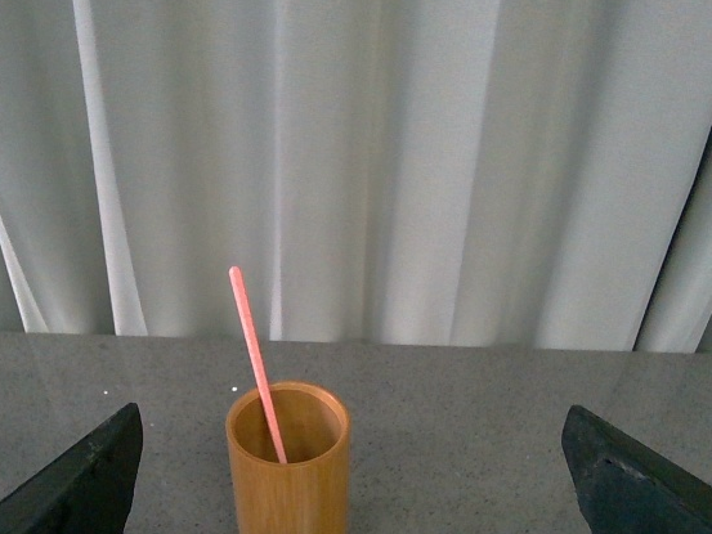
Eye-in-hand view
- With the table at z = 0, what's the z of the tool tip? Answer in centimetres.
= 29.5
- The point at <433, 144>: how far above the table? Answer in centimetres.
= 25.0
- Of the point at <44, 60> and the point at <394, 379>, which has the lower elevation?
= point at <394, 379>
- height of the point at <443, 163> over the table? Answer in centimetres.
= 23.1
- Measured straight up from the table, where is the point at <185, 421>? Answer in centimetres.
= 0.0
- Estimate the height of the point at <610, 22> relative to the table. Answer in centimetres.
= 36.0
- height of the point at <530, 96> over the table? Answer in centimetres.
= 29.7
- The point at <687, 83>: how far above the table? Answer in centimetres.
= 30.9
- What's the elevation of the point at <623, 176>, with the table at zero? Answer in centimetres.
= 21.9
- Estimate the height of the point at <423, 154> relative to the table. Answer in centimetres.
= 23.9
